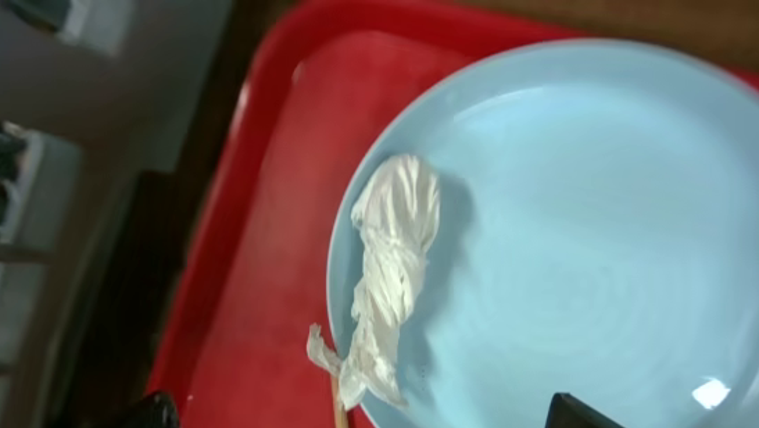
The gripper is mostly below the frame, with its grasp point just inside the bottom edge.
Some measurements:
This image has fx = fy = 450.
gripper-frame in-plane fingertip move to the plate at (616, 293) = right 103mm and down 20mm
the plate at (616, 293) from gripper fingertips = 135mm
